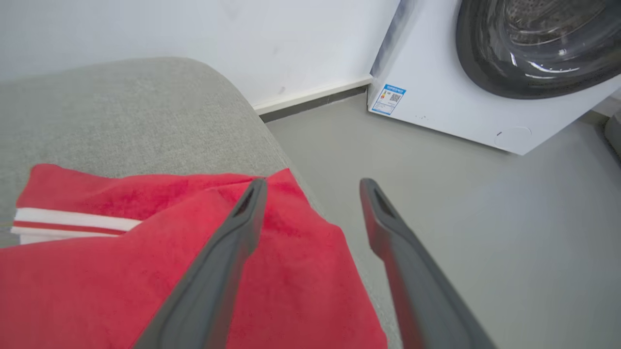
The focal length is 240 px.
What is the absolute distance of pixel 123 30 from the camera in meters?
0.38

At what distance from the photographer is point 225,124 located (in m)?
0.25

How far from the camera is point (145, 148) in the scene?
0.669ft

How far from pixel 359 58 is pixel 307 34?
24.3cm

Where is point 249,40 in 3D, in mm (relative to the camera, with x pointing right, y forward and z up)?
(-132, 517, 287)

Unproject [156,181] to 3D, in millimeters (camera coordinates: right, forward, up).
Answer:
(-108, 166, -7)

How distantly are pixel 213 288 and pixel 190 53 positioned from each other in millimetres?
528

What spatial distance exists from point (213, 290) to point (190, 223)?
89mm

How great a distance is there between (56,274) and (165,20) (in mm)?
446

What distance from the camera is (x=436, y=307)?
58 mm

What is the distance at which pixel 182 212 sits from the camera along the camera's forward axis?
14.3 centimetres

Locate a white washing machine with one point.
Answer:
(446,97)

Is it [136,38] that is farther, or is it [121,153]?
[136,38]

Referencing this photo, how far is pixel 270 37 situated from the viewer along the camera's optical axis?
541 millimetres

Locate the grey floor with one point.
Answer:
(436,193)

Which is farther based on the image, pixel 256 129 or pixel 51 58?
pixel 51 58

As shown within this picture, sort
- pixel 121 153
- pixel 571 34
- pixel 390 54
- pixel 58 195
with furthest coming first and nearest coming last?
1. pixel 390 54
2. pixel 571 34
3. pixel 121 153
4. pixel 58 195

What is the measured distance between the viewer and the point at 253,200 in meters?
0.09

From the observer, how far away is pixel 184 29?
0.43 metres
